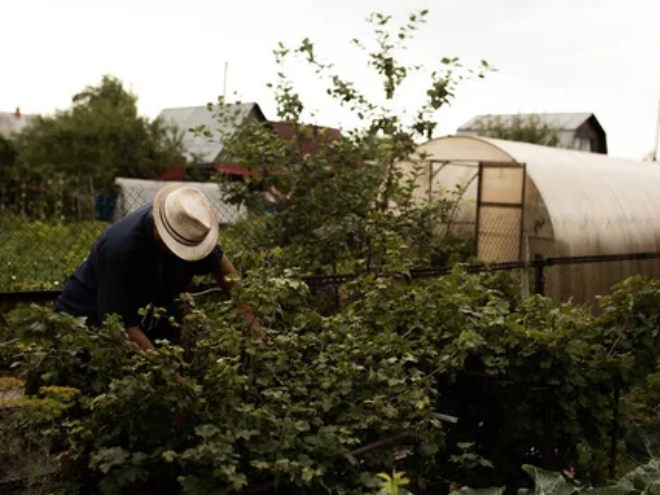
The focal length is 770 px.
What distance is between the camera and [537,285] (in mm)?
6540

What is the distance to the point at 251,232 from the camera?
287 inches

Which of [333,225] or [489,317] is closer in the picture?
[489,317]

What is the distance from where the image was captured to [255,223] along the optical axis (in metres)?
7.40

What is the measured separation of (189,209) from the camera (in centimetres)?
374

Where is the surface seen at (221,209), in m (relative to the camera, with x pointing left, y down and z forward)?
(2.95, -1.03, 21.03)

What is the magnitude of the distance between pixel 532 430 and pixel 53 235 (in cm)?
1103

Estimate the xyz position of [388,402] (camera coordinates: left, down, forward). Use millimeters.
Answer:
(-242, 639, 3171)

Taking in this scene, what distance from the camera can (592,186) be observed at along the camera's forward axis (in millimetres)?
13005

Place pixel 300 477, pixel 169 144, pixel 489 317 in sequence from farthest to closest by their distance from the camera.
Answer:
pixel 169 144
pixel 489 317
pixel 300 477

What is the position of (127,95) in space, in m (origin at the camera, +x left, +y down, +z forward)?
(9.86, -7.41, 37.66)

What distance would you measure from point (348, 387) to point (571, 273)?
8696 mm

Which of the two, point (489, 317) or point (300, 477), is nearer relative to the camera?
point (300, 477)

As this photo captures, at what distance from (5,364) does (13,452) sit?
11.0ft

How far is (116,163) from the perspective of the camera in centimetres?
3069

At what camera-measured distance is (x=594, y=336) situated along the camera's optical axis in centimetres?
425

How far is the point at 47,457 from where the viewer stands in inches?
128

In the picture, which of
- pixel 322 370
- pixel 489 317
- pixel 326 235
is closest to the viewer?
pixel 322 370

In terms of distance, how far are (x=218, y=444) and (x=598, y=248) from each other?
10.5m

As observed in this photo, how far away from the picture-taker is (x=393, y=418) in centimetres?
317

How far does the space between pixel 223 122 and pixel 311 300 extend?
2634 mm

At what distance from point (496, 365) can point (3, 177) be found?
23830 millimetres

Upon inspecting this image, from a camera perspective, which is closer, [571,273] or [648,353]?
[648,353]
